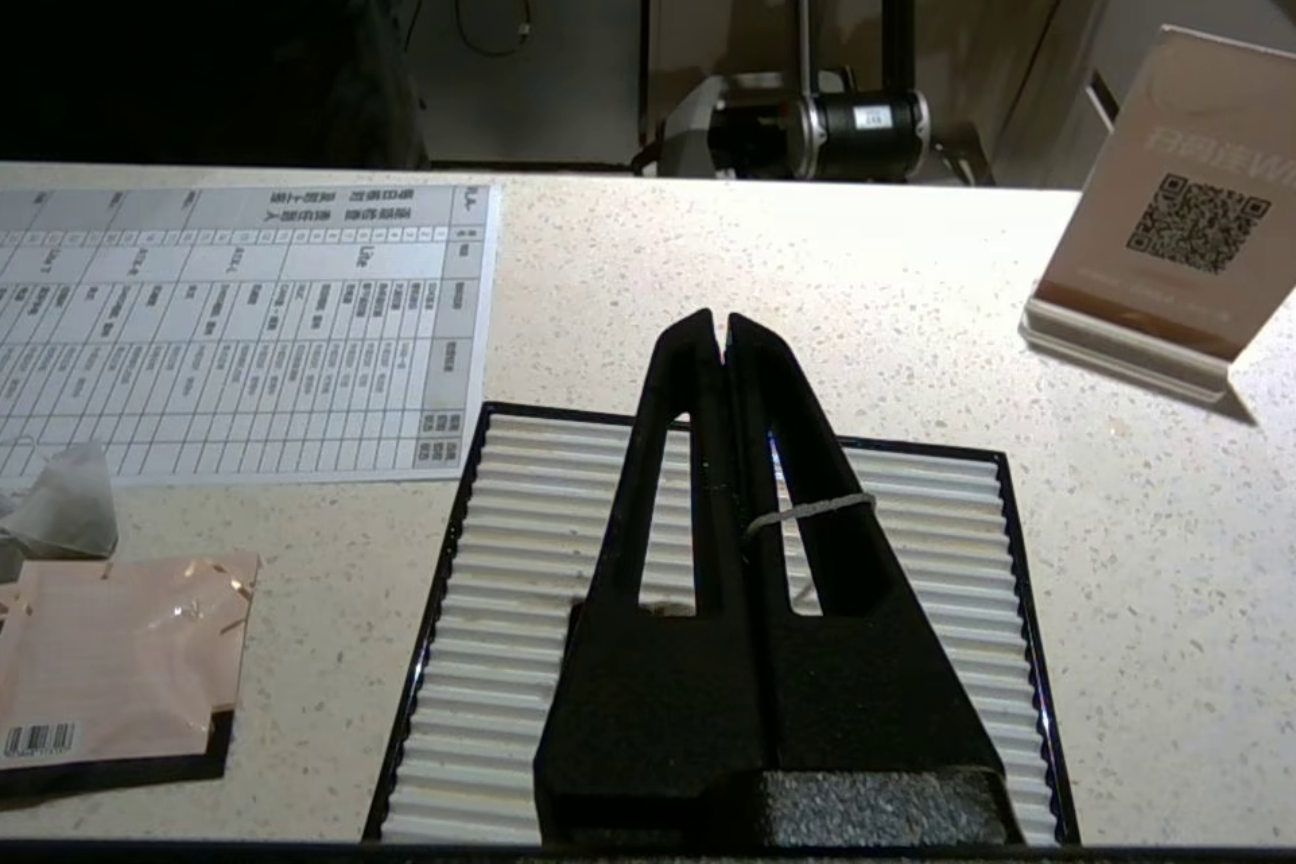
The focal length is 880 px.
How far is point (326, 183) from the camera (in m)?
0.513
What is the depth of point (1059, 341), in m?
0.452
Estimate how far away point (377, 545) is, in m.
0.366
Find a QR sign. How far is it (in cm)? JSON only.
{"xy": [1191, 232], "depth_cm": 39.7}
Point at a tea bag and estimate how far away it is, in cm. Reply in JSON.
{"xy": [59, 522], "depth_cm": 34.6}
